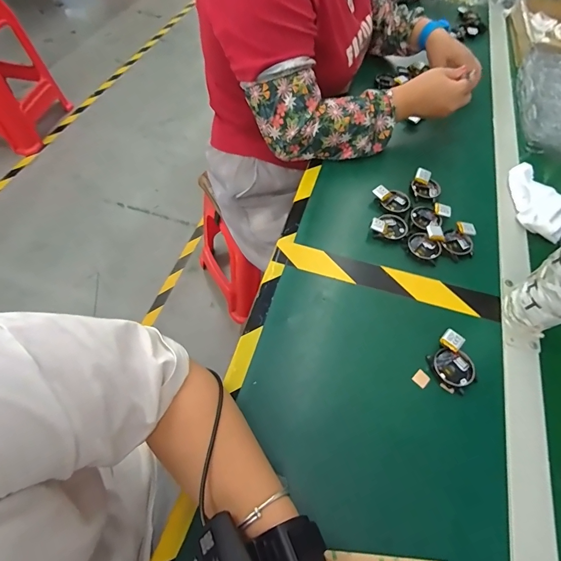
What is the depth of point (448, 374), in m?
0.400
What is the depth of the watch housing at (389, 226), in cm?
50.8
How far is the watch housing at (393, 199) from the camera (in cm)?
53.8
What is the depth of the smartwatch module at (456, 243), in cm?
50.3
